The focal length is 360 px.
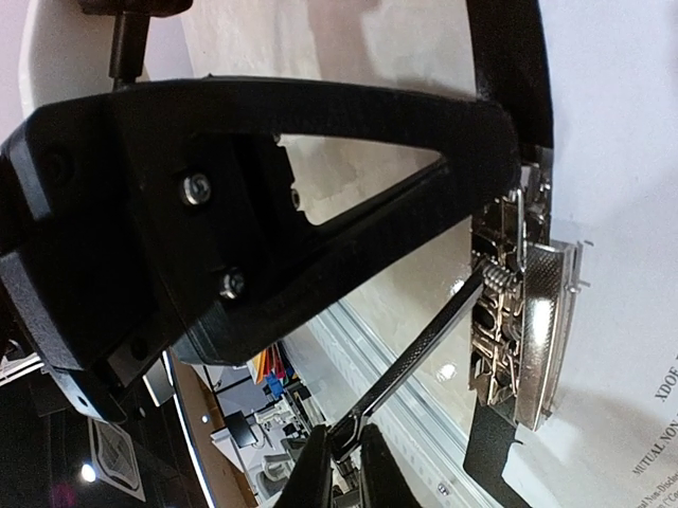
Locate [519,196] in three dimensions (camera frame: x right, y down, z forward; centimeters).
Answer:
(4.0, -1.3, 7.4)

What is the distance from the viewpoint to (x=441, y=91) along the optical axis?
0.288 feet

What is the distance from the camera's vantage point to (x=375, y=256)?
0.241 feet

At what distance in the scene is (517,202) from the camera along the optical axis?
7.5cm

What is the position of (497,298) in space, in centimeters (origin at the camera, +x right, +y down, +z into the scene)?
(4.3, 1.3, 9.3)

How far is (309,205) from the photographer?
22.6 centimetres

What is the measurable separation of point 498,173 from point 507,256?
27mm

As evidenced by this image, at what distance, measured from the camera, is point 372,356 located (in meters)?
0.237

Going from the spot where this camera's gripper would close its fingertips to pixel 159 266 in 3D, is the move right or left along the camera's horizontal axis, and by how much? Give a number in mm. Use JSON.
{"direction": "left", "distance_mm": 38}

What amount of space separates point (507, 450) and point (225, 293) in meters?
0.127

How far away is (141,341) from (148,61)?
57.2 cm

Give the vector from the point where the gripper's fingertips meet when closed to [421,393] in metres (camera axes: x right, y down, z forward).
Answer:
(0.043, 0.025, 0.093)

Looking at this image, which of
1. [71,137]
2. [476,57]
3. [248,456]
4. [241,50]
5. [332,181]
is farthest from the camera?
[248,456]

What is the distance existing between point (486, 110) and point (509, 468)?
14.2cm

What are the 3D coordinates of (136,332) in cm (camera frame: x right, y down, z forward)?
(-4.6, 1.8, 7.1)

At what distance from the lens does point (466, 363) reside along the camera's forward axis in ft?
0.430

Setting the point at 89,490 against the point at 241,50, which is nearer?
the point at 241,50

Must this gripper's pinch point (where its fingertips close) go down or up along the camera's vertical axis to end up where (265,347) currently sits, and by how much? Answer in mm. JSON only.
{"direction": "up", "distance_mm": 31}

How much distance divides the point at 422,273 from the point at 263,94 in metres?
0.097

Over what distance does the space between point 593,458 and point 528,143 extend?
9.3 cm

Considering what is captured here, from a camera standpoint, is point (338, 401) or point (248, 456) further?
point (248, 456)

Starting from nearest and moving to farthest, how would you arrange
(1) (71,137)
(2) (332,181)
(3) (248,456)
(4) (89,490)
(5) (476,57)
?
(1) (71,137), (5) (476,57), (2) (332,181), (4) (89,490), (3) (248,456)

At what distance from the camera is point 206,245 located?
0.071 metres

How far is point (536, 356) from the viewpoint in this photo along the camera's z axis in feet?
0.265

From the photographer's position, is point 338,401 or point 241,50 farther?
point 338,401

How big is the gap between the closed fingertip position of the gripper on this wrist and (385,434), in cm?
23.8

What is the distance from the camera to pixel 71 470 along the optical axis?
2293mm
